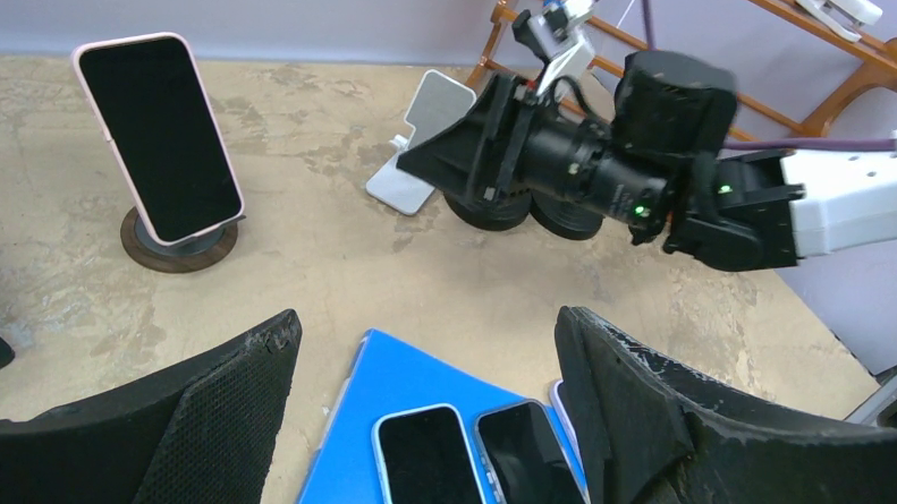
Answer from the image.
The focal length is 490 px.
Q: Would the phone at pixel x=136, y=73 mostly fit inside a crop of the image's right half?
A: no
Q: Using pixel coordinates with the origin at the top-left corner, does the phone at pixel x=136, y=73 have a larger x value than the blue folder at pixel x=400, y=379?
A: no
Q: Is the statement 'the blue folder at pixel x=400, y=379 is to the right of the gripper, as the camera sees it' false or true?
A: false
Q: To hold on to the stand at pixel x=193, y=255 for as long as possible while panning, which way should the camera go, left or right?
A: left
